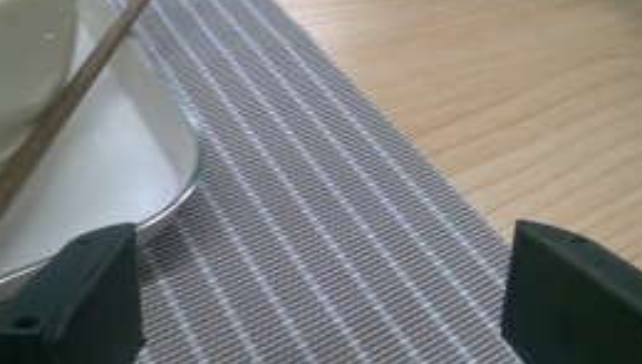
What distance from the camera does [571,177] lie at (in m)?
0.203

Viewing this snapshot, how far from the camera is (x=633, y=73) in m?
0.253

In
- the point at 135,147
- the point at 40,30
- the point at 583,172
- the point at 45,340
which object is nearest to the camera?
the point at 45,340

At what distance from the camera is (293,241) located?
0.541 feet

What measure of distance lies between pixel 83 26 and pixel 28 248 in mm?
109

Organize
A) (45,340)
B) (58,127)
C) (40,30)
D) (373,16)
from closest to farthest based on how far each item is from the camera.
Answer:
(45,340) → (40,30) → (58,127) → (373,16)

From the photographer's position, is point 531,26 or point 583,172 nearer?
point 583,172

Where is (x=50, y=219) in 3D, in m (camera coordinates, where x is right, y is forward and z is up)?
(-0.081, 0.154, -0.011)

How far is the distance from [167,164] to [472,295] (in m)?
0.104

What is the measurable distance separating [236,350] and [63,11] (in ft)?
0.324

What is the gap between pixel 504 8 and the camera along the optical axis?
27.5cm

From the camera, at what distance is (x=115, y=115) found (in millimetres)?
186

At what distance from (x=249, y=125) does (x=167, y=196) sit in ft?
0.148

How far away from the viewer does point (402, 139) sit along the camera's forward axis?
7.97 inches

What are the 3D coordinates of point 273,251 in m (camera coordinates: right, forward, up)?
(-0.015, 0.161, -0.021)

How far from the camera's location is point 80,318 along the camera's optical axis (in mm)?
68

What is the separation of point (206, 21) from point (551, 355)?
19.6 cm

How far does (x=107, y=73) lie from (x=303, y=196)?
9.0 cm

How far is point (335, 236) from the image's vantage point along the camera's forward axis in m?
0.169

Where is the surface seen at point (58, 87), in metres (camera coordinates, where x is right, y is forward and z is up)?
(-0.076, 0.150, 0.027)

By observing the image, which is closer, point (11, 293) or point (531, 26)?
point (11, 293)

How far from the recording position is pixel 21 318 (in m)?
0.063

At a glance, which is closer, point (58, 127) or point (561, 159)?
point (58, 127)
